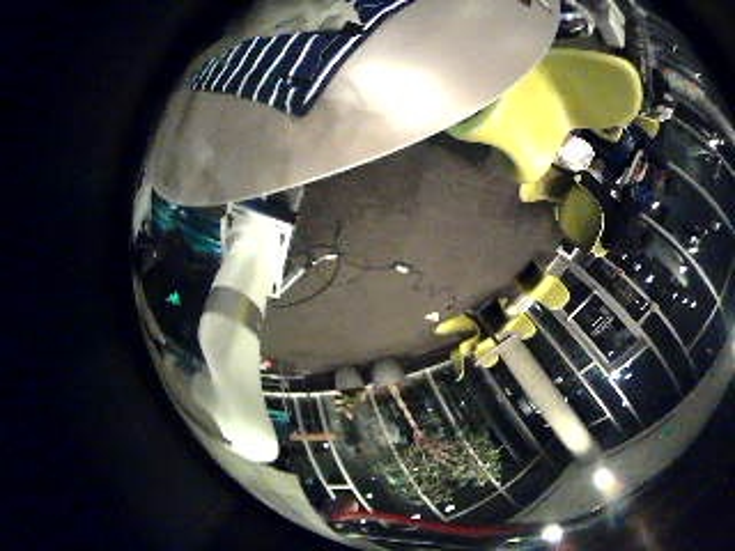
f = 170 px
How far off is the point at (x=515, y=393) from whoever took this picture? 405.0 centimeters
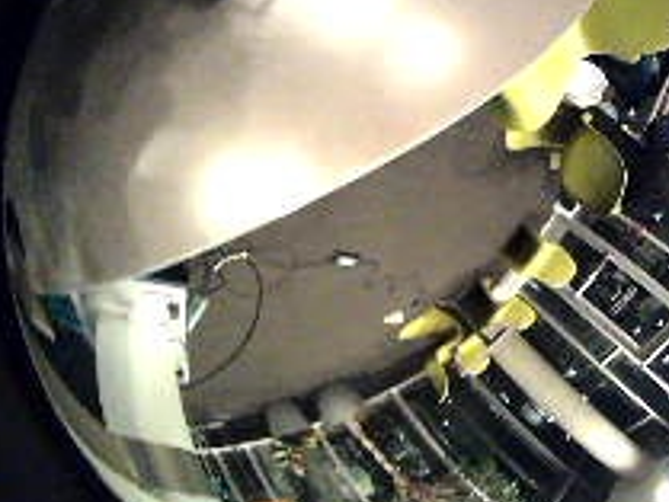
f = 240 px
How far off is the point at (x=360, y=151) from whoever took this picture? 11.9 centimeters
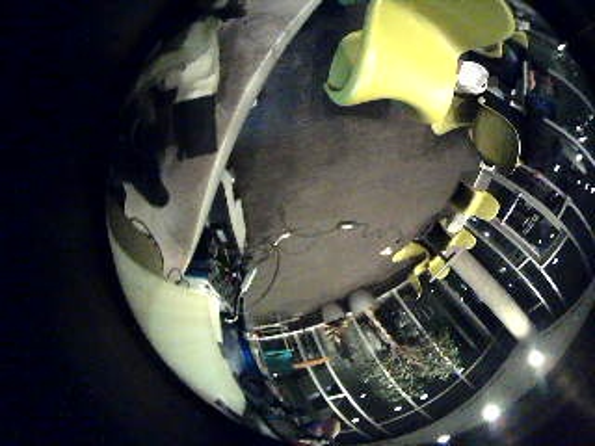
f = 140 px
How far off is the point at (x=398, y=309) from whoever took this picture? 300.9 centimeters
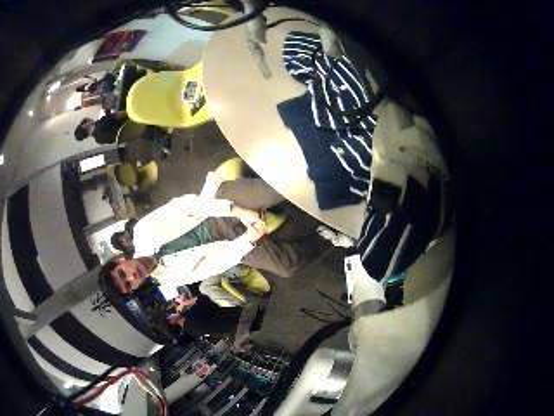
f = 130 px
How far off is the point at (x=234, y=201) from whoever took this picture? 63.9 centimeters
